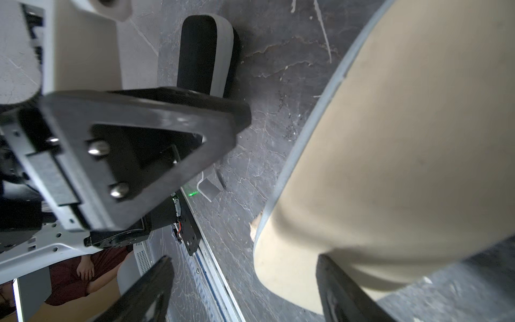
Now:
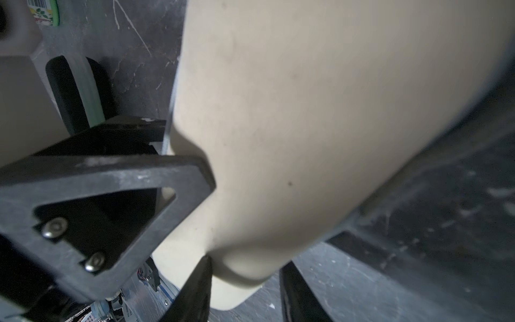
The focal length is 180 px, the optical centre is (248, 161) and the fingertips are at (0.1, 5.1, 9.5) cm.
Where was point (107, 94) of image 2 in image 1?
[232, 68]
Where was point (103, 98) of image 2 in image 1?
[229, 71]
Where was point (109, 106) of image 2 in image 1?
[229, 80]
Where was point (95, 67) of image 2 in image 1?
[235, 37]
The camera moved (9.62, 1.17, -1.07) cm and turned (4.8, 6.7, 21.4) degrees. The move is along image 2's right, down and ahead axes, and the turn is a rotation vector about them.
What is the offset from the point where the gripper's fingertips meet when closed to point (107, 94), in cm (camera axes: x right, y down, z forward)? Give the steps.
Match in image 1: (232, 68)
Lens distortion: small
Without the rotation = (232, 68) rotated by (-4.8, -6.7, -21.4) degrees = (182, 100)
Parallax in x = 182 − 107 = 75 px
Pixels from centre = 182 − 248 = -66 px
Depth = (focal length × move right − pixels from centre × move ahead) ÷ parallax = (180 × 9.62 − (-66) × (-1.07)) ÷ 75 = (1731.6 − 70.62) ÷ 75 = 1660.98 ÷ 75 = 22.1 cm
Right of the camera ≈ -17.3 cm
Down from the camera ≈ -7.7 cm
Offset = (right, down, depth) − fingertips = (-17.3, -7.7, 22.1) − (0.1, 5.1, 9.5) = (-17.4, -12.8, 12.6) cm
Would the fingertips close on that exact spot? no
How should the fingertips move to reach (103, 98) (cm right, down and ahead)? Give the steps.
Match in image 1: (229, 71)
Lens distortion: small
Without the rotation = (229, 71) rotated by (-4.8, -6.7, -21.4) degrees = (180, 103)
Parallax in x = 180 − 103 = 77 px
Pixels from centre = 180 − 248 = -68 px
Depth = (focal length × move right − pixels from centre × move ahead) ÷ parallax = (180 × 9.62 − (-68) × (-1.07)) ÷ 77 = (1731.6 − 72.76) ÷ 77 = 1658.84 ÷ 77 = 21.5 cm
Right of the camera ≈ -17.2 cm
Down from the camera ≈ -7.1 cm
Offset = (right, down, depth) − fingertips = (-17.2, -7.1, 21.5) − (0.1, 5.1, 9.5) = (-17.3, -12.2, 12.0) cm
Would the fingertips close on that exact spot? no
